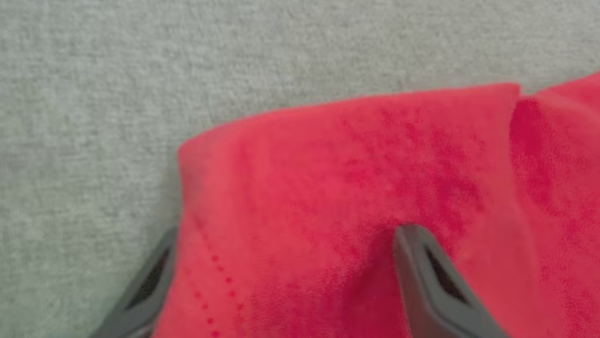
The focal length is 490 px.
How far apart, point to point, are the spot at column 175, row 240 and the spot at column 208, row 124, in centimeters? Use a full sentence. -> Going straight from the spot at column 175, row 240 to the spot at column 208, row 124 covers 3.1 cm.
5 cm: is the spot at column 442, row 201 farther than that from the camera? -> yes
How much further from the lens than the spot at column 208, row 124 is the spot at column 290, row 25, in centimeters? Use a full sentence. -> The distance from the camera to the spot at column 290, row 25 minus the distance to the spot at column 208, row 124 comes out to 2.4 cm.
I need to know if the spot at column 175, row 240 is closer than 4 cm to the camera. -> no
